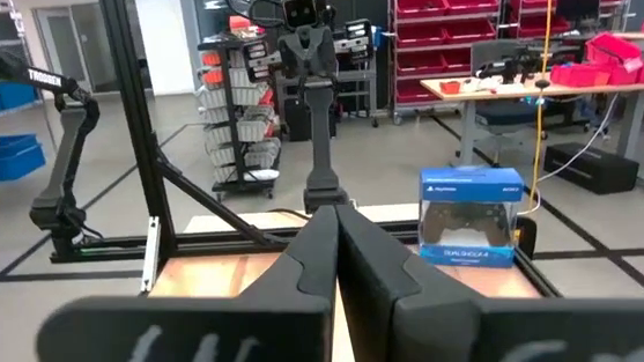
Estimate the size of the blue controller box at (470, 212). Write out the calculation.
Physical span ~ 18.6 cm
Endpoints: (469, 265), (472, 167)
Apparent span = sqrt((472 - 469)**2 + (265 - 167)**2) = 98 px
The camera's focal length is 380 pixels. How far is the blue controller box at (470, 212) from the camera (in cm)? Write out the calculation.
Distance = focal length * physical span / apparent span = 380 * 18.6 / 98 = 72.1 cm
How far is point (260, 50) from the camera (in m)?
0.541
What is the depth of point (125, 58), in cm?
70.7
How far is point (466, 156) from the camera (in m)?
2.769
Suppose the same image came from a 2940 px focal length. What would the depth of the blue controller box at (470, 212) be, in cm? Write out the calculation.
Distance = focal length * physical span / apparent span = 2940 * 18.6 / 98 = 558.0 cm
